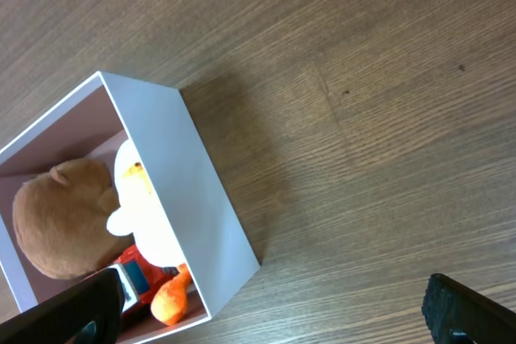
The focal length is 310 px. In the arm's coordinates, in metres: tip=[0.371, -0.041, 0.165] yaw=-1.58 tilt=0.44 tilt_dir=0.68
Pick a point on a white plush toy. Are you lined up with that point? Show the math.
White plush toy: at (136, 219)
Going straight down, the gripper lands at: (341, 193)
Error right in the image ≈ -0.161 m
Error up in the image ≈ -0.021 m
Image right, in the arm's axes = (cos(yaw), sin(yaw)) = (cos(-1.58), sin(-1.58)) = (-0.009, -1.000)
Image up, in the arm's axes = (-sin(yaw), cos(yaw)) = (1.000, -0.009)
Move = error right · image right + error up · image up = -0.161 · (-0.009, -1.000) + (-0.021) · (1.000, -0.009) = (-0.020, 0.161) m
Goal = tip + move = (0.371, -0.041) + (-0.020, 0.161) = (0.351, 0.120) m
Distance to move = √((-0.020)² + 0.161²) = 0.162 m
Lined up (within 0.02 m)? 0.162 ≥ 0.02, so no
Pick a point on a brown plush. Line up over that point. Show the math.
Brown plush: at (66, 201)
Going straight down, the gripper lands at: (341, 193)
Error right in the image ≈ -0.238 m
Error up in the image ≈ -0.011 m
Image right, in the arm's axes = (cos(yaw), sin(yaw)) = (cos(-1.58), sin(-1.58)) = (-0.009, -1.000)
Image up, in the arm's axes = (-sin(yaw), cos(yaw)) = (1.000, -0.009)
Move = error right · image right + error up · image up = -0.238 · (-0.009, -1.000) + (-0.011) · (1.000, -0.009) = (-0.009, 0.238) m
Goal = tip + move = (0.371, -0.041) + (-0.009, 0.238) = (0.362, 0.197) m
Distance to move = √((-0.009)² + 0.238²) = 0.238 m
Already lined up (within 0.02 m)? 0.238 ≥ 0.02, so no
